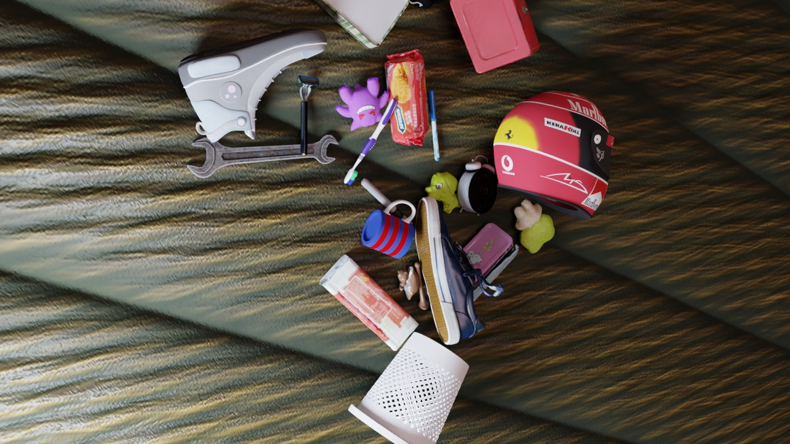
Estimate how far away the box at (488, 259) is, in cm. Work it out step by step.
Edge pixels: (518, 246), (473, 294)
Physical size ≈ 14.3 cm
Size in the image = √((518 − 473)² + (294 − 246)²) = 66 px
Focal length ≈ 570 px
Distance = focal length × physical size / size in the image = 570 × 14.3 / 66 = 123.5 cm
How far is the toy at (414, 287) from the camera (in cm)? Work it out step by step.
Edge pixels: (415, 262), (425, 310)
Physical size ≈ 10.1 cm
Size in the image = √((425 − 415)² + (310 − 262)²) = 49 px
Distance = focal length × physical size / size in the image = 570 × 10.1 / 49 = 117.5 cm
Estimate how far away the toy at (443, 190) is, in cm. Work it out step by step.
Edge pixels: (445, 171), (446, 213)
Physical size ≈ 8.5 cm
Size in the image = √((446 − 445)² + (213 − 171)²) = 42 px
Distance = focal length × physical size / size in the image = 570 × 8.5 / 42 = 115.4 cm
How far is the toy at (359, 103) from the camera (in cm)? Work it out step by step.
Edge pixels: (335, 110), (389, 94)
Physical size ≈ 10.4 cm
Size in the image = √((389 − 335)² + (110 − 94)²) = 56 px
Distance = focal length × physical size / size in the image = 570 × 10.4 / 56 = 105.9 cm
